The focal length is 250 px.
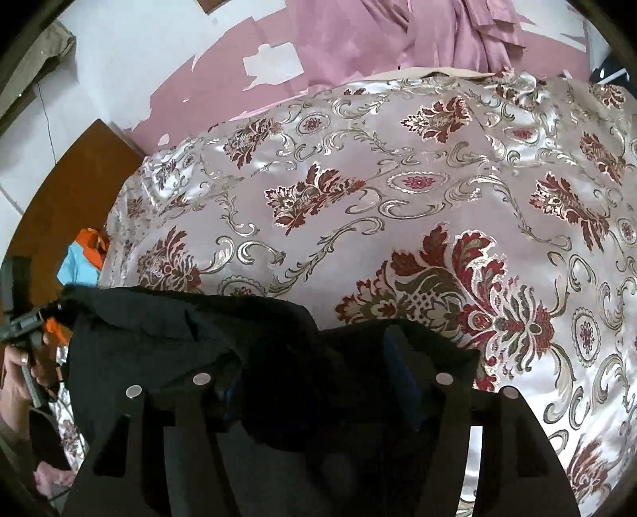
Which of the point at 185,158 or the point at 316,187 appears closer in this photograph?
the point at 316,187

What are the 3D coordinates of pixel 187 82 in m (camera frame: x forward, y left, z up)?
(0.662, 0.539, 0.755)

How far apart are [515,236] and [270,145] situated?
48.9 centimetres

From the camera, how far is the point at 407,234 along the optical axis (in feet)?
0.693

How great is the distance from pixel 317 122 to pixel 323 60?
13.64 inches

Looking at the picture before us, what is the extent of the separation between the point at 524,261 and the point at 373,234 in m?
0.148

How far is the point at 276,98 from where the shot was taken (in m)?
0.725

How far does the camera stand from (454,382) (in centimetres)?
6.8

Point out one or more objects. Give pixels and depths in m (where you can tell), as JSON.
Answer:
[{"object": "shiny bedspread", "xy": [358, 207], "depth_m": 0.277}, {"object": "black garment", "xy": [191, 338]}]

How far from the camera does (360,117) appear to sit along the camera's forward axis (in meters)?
0.421

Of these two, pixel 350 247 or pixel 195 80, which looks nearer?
pixel 350 247

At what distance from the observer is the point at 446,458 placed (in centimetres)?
3.9

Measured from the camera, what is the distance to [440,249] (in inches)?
7.27

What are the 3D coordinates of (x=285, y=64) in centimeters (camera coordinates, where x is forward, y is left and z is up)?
(59.4, 11.6, 68.1)

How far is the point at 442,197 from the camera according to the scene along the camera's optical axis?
23.3cm

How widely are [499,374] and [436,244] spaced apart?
0.388 ft

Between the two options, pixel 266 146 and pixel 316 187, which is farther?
pixel 266 146

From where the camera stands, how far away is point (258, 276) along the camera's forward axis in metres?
0.342
